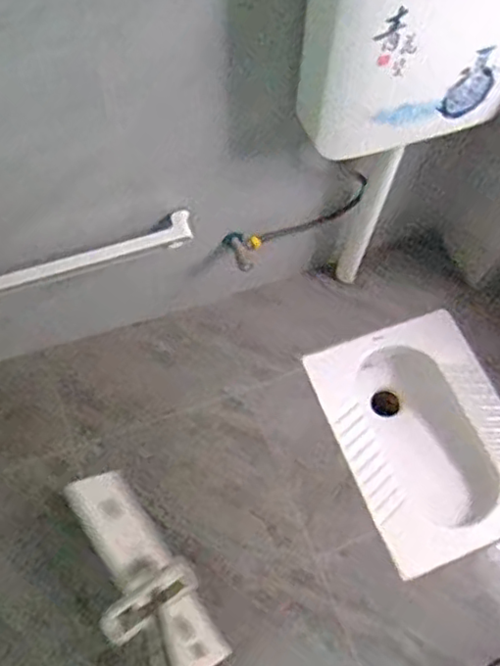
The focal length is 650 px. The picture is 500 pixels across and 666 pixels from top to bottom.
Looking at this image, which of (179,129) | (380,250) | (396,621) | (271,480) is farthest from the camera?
(380,250)

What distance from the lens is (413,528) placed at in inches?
54.22

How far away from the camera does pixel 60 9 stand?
0.92m

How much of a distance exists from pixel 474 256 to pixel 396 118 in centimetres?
61.9

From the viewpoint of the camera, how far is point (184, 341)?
1.51 meters

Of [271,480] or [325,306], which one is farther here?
[325,306]

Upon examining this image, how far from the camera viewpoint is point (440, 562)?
1333mm

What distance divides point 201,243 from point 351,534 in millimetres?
715

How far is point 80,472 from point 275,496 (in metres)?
0.41

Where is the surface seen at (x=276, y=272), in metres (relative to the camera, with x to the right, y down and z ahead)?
(0.067, -0.147, 1.587)

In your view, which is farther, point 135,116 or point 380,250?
point 380,250

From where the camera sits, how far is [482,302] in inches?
64.77

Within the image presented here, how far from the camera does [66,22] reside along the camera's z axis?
3.068 feet

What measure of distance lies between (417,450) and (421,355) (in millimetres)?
225

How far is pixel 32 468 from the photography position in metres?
1.40

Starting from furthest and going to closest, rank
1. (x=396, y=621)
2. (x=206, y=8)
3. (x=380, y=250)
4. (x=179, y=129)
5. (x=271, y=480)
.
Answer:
1. (x=380, y=250)
2. (x=271, y=480)
3. (x=396, y=621)
4. (x=179, y=129)
5. (x=206, y=8)

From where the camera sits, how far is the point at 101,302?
1.46 meters

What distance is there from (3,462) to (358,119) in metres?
0.99

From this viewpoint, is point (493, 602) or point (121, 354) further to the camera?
point (121, 354)

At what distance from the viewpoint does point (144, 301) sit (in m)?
1.49

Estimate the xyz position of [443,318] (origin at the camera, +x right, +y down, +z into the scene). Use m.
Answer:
(0.485, -0.035, 1.610)

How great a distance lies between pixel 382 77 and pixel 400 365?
811 mm

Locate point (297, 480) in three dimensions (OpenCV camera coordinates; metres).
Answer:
(0.105, 0.320, 1.418)
